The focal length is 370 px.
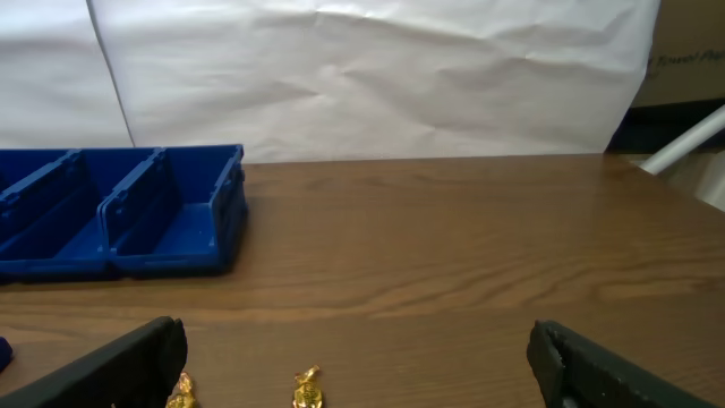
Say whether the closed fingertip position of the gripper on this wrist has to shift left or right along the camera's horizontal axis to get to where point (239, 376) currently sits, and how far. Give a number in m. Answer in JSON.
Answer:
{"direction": "left", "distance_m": 0.089}

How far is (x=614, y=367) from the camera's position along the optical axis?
71 mm

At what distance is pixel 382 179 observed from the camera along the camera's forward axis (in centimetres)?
55.9

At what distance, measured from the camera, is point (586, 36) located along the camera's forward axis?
1.833ft

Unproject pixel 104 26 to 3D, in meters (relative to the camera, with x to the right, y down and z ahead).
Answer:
(-0.335, -0.237, 0.483)

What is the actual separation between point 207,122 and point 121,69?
12.8 centimetres

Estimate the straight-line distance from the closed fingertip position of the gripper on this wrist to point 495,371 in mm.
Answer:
226

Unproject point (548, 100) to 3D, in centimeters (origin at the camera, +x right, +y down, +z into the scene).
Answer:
(30.7, -17.5, 60.2)

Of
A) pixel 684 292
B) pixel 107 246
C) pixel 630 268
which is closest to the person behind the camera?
pixel 107 246

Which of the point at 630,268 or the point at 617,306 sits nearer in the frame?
the point at 617,306

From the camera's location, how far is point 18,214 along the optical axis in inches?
13.78

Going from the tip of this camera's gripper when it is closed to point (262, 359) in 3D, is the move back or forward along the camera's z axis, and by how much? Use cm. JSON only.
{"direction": "forward", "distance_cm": 18.6}

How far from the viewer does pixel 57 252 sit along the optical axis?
15.51 inches

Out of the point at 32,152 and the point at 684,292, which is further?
the point at 32,152

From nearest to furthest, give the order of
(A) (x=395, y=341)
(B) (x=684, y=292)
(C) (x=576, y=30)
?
(A) (x=395, y=341) → (B) (x=684, y=292) → (C) (x=576, y=30)

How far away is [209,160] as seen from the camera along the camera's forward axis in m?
0.46

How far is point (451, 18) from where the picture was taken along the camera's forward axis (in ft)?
1.72

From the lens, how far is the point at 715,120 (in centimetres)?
58.9

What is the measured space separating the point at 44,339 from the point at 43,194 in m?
0.16

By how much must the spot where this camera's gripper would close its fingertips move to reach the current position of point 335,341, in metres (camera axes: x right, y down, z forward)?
(-0.020, 0.078, 0.201)

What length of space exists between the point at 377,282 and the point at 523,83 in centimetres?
42.5

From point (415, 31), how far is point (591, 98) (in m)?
0.32

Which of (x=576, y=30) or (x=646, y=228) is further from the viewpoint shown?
(x=576, y=30)

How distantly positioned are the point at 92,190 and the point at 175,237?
136 millimetres

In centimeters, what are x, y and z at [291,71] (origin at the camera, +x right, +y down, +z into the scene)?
(-9.9, -19.6, 53.5)

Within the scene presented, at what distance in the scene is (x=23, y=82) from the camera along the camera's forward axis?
1.664ft

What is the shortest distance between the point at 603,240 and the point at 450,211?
0.18 m
